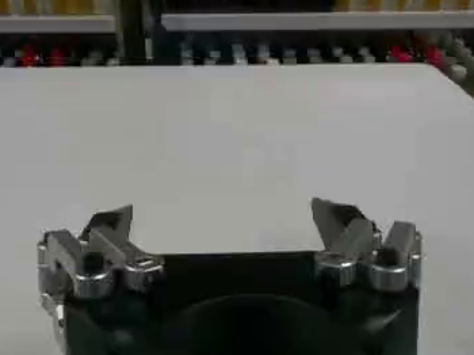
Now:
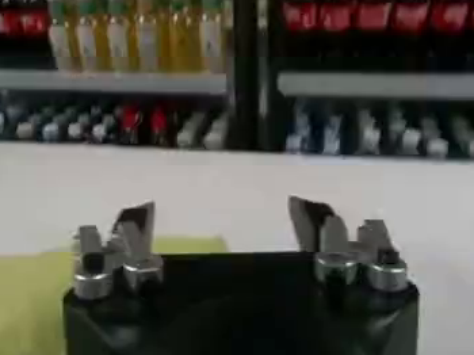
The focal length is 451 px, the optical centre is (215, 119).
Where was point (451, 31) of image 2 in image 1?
out of view
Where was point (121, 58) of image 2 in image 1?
[16, 2]
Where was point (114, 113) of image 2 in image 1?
[14, 55]
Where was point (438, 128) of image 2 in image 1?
[295, 56]
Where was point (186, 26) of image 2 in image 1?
out of view
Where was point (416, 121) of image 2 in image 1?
[279, 51]
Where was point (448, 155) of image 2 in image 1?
hidden
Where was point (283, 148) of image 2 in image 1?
hidden
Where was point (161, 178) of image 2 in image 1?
[58, 84]
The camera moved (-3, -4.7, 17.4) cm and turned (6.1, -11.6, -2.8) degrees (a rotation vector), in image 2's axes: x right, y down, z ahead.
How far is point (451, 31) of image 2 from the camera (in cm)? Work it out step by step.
Match in image 1: out of view, so can't triangulate
Depth by eye ≈ 87.0 cm
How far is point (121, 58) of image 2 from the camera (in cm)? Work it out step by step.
Match in image 1: (16, 2)
Lens distortion: small
With the camera's turn undone = (16, 2) rotated by (-6.1, 11.6, 2.8) degrees = (125, 51)
Shift in y = 51 - 58 = -7 px, too small to triangulate
Depth by eye ≈ 103.3 cm
